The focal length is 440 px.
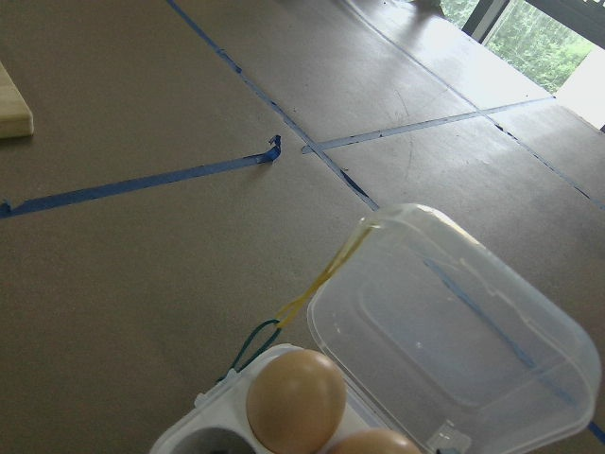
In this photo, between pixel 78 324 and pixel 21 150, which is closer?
pixel 78 324

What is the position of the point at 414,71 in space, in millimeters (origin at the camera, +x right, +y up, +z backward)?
(183, 260, -722)

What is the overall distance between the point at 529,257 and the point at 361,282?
0.747ft

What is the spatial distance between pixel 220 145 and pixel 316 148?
10.2cm

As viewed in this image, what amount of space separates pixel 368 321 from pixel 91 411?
0.576 feet

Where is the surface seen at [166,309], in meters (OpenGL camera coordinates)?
(-0.077, -0.045, -0.250)

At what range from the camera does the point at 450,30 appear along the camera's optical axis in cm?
105.0

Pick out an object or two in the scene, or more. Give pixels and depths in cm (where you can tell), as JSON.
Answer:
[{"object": "lid", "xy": [444, 330], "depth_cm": 32.5}, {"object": "yellow band", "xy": [326, 275]}, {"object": "egg", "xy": [296, 401], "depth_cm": 17.7}]

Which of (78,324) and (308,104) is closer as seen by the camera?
(78,324)

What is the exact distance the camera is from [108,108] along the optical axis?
1.157 ft

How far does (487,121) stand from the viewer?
692 mm

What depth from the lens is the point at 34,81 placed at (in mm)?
340

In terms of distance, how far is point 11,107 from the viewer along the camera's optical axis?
0.948 ft

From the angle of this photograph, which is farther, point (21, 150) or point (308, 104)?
point (308, 104)

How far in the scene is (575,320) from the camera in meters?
0.404

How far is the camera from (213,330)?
25.2 centimetres

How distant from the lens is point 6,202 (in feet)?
0.840

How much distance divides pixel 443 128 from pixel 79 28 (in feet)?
1.472
